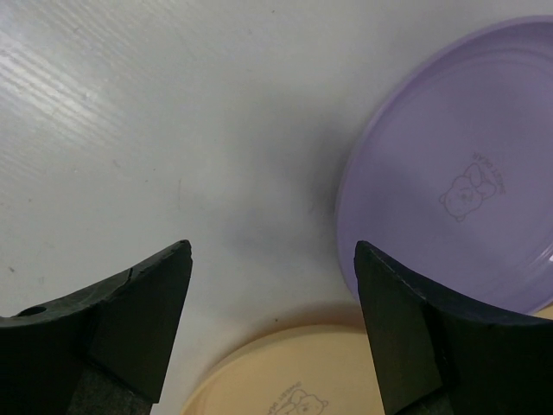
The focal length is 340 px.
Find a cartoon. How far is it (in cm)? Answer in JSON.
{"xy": [471, 189], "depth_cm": 21.8}
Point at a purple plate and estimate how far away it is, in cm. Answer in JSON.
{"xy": [446, 188], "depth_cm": 21.4}
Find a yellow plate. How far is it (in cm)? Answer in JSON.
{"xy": [314, 369], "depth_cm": 25.6}
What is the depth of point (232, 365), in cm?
23.7
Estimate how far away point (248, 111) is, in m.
0.176
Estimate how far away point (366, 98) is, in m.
0.184
